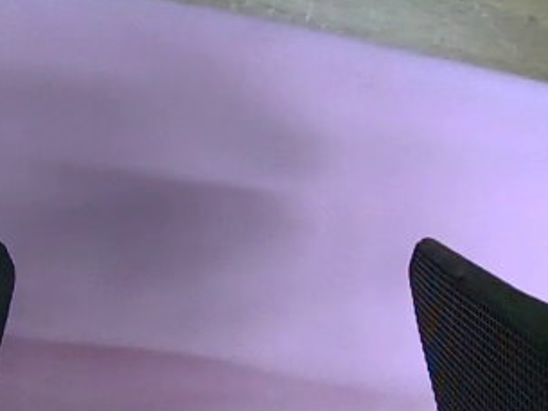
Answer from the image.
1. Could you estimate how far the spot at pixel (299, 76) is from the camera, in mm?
~170 millimetres.
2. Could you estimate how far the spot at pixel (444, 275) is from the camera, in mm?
~130 millimetres.
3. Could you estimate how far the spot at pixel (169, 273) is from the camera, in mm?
~174 millimetres.
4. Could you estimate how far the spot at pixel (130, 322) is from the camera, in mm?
~174 millimetres.
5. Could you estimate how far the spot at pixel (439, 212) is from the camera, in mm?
~196 millimetres.
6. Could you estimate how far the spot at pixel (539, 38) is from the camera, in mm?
~194 millimetres.
